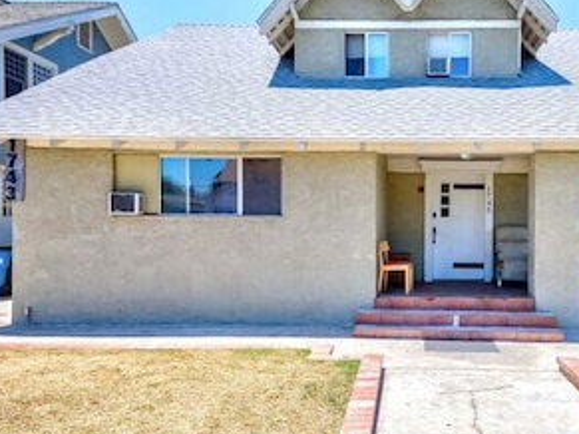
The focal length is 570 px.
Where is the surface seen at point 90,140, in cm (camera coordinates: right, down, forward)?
(-312, -126, 1022)

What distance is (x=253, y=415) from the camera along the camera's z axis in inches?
211

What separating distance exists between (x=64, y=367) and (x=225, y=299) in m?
3.19

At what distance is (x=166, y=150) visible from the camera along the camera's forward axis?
10.7 m

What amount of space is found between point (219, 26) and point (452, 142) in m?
9.13

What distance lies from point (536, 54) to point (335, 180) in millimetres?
6931

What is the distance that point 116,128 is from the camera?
10.2m

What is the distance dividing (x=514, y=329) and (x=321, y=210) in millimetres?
3804

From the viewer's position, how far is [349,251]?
32.0 feet

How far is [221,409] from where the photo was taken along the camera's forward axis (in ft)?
18.3

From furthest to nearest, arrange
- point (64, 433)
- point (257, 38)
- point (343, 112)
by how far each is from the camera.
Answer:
point (257, 38) > point (343, 112) > point (64, 433)

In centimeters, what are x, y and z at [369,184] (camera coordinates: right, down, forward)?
(140, -57, 968)

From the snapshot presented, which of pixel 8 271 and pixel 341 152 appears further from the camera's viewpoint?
pixel 8 271

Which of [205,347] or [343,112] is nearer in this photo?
[205,347]

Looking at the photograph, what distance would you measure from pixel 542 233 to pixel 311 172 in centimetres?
408

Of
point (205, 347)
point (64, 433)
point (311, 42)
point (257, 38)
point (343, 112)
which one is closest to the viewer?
point (64, 433)

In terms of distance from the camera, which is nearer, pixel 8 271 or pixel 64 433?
pixel 64 433

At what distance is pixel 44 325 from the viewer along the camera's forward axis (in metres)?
10.9

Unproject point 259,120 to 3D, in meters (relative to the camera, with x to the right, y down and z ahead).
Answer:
(-0.43, -1.66, 10.09)

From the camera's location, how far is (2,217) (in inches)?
678

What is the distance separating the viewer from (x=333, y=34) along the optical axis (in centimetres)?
1189

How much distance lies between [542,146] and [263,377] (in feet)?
18.7

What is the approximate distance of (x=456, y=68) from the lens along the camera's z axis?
1148 cm
